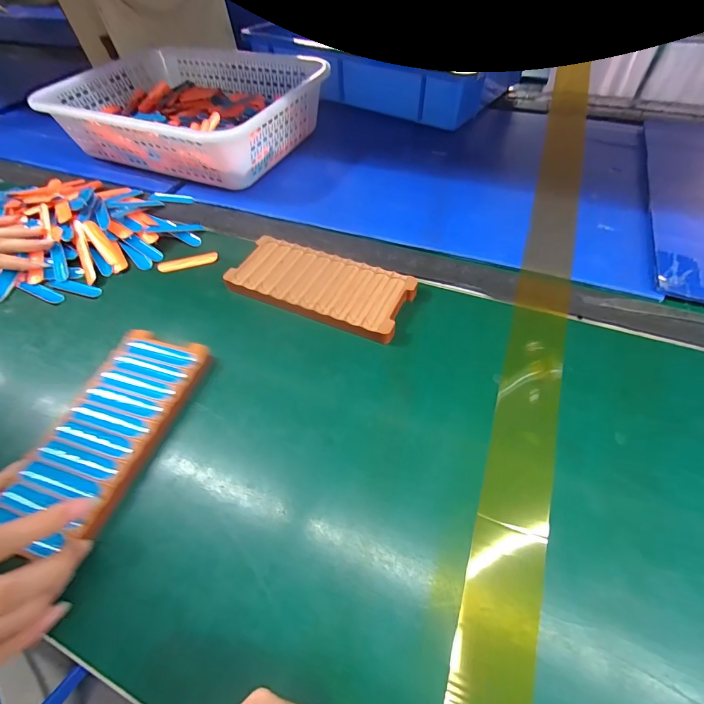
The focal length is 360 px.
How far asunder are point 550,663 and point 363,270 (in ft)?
0.998

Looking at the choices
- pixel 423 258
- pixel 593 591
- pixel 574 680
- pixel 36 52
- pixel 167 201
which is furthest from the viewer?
pixel 36 52

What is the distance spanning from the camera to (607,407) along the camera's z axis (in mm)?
266

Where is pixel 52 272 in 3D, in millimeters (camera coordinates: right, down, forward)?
(-321, -85, 391)

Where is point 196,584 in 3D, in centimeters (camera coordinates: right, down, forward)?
(-9.2, 13.9, 21.7)

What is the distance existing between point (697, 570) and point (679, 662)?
0.051 metres

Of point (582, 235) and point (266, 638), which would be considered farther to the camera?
point (582, 235)

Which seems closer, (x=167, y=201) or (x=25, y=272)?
(x=25, y=272)

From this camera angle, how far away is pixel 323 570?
216 mm

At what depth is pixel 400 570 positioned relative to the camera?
0.706 ft

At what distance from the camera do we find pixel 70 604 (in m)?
0.210

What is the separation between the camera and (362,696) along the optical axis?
0.181 metres

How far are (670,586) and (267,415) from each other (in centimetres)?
26.8

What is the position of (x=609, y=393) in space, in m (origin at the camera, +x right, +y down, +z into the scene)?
(0.193, 0.031, 0.273)

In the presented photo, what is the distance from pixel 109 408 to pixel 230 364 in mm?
103

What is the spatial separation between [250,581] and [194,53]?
0.756 metres

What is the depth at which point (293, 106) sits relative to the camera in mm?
480

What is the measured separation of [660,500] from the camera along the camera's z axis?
0.743 feet

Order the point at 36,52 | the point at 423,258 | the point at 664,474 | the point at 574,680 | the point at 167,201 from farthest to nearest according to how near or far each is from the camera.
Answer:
the point at 36,52 → the point at 167,201 → the point at 423,258 → the point at 664,474 → the point at 574,680

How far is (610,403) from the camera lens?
26.8cm

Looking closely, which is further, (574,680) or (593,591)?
(593,591)

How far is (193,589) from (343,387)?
0.160 m

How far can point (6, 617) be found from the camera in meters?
0.182
